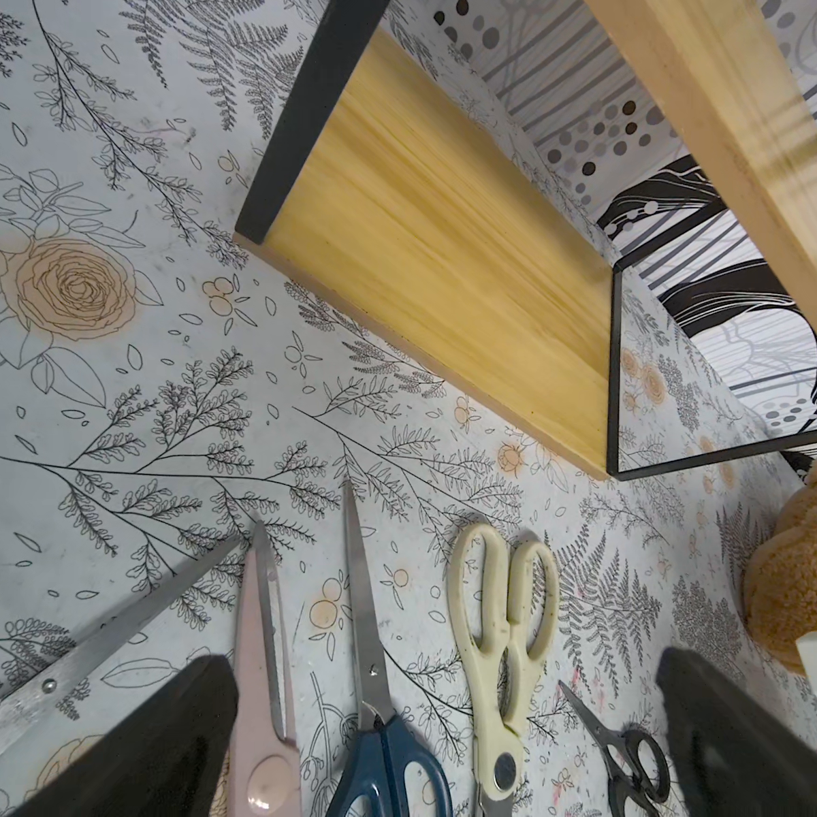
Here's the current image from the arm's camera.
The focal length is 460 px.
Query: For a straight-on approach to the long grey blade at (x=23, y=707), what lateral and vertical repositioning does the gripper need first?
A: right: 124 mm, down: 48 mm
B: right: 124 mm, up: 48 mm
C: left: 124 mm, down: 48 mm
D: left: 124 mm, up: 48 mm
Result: C
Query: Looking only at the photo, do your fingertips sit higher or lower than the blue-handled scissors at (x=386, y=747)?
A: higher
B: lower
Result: A
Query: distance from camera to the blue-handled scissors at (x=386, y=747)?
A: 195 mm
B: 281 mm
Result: A
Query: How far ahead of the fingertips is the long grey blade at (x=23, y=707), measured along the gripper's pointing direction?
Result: 23 mm
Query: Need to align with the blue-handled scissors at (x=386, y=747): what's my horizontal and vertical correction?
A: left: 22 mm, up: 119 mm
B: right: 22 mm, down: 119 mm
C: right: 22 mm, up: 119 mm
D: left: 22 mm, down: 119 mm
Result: D
